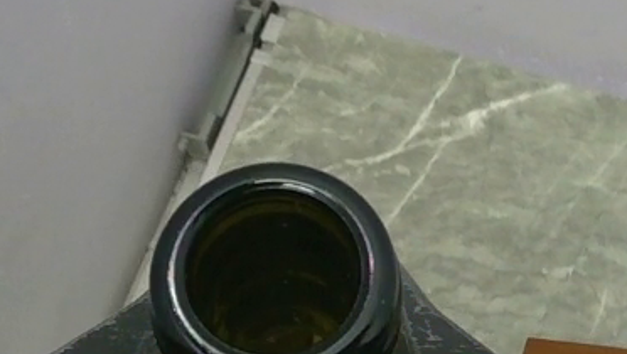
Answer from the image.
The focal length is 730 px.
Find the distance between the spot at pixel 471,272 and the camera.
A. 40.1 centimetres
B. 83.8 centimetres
A. 40.1 centimetres
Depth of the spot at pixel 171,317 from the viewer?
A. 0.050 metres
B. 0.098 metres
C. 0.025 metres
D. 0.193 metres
B. 0.098 metres
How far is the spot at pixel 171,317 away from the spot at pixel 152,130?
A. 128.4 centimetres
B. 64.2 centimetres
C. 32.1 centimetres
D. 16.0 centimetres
C. 32.1 centimetres
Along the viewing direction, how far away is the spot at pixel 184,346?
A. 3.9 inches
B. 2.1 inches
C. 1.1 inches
A. 3.9 inches
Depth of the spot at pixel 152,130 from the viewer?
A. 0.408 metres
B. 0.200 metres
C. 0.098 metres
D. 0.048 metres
A. 0.408 metres
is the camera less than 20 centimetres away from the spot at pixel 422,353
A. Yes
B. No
A. Yes
